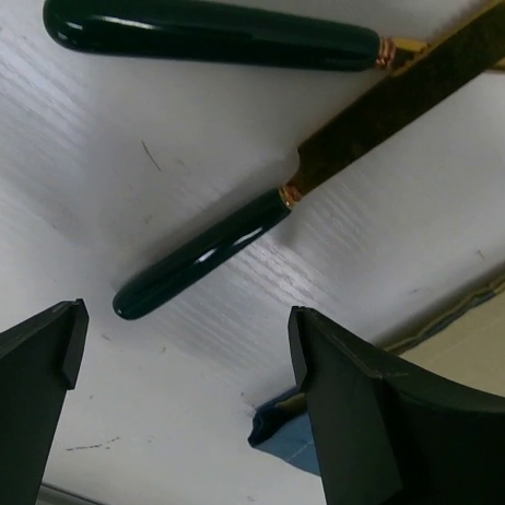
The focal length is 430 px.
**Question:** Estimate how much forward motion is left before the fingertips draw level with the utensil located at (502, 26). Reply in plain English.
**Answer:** Around 0.032 metres forward.

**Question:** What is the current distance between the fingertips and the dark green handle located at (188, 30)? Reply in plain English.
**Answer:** Looks like 0.087 metres.

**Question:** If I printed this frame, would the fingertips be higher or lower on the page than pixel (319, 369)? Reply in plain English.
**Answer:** In the frame, the fingertips appear higher than pixel (319, 369).

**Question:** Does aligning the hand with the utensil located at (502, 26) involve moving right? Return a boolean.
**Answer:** true

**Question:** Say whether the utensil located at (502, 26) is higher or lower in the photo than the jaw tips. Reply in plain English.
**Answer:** In the photo, the utensil located at (502, 26) appears higher than the jaw tips.

